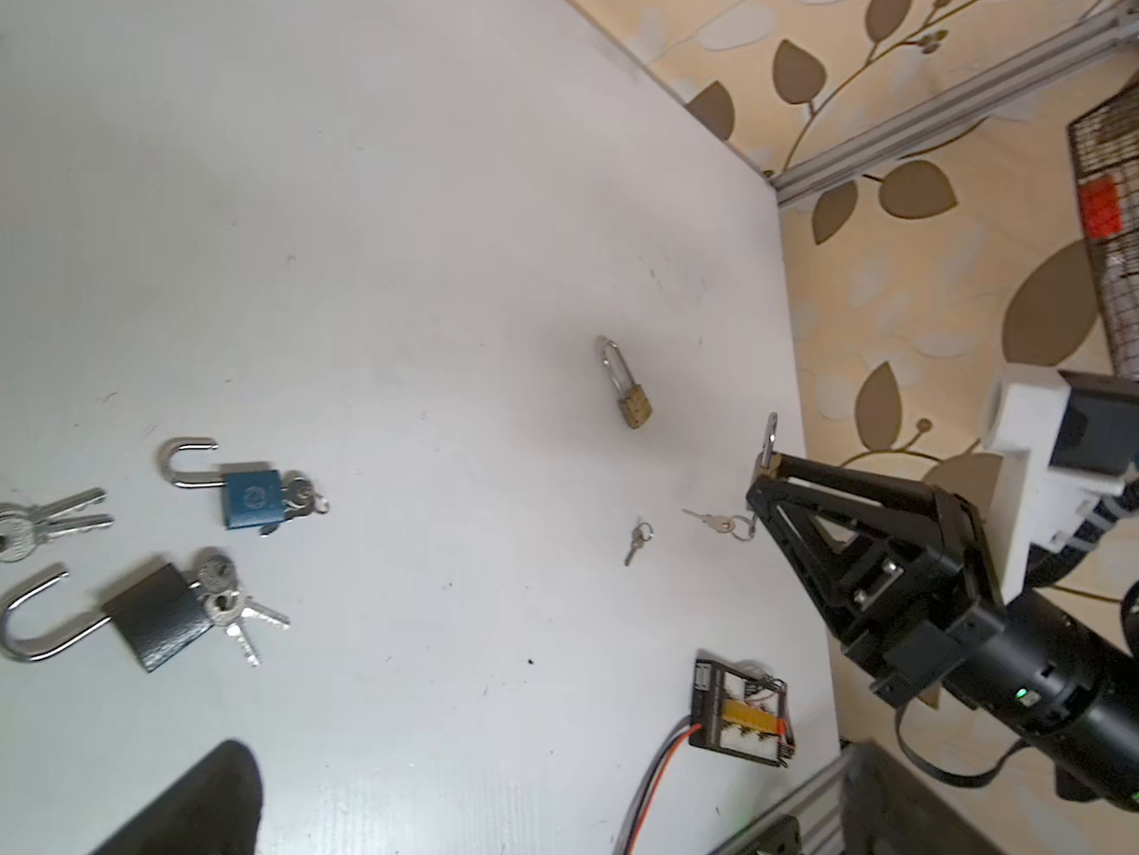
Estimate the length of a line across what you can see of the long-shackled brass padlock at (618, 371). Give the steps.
True size: about 7.7 cm
Opposite edges: (602, 337), (643, 424)
Size in pixels = sqrt((643 - 602)^2 + (424 - 337)^2) = 96 px
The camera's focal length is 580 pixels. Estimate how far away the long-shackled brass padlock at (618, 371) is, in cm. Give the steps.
Depth = focal length * true size / size in pixels = 580 * 7.7 / 96 = 46.5 cm
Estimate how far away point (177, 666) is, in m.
0.25
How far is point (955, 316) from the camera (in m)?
0.72
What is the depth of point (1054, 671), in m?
0.25
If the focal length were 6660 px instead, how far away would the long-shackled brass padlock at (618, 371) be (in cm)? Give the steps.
Depth = focal length * true size / size in pixels = 6660 * 7.7 / 96 = 534.2 cm
